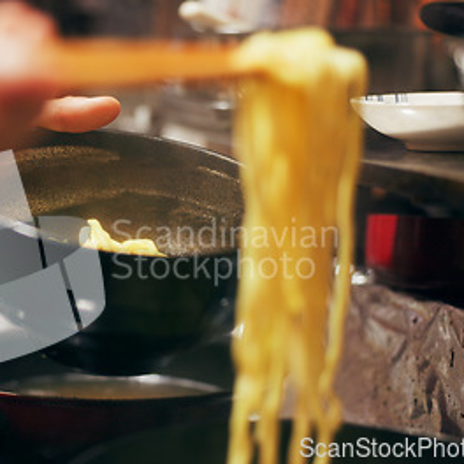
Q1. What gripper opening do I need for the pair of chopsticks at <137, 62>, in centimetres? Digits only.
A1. 1.7

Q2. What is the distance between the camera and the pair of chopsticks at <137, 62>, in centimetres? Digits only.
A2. 52.2

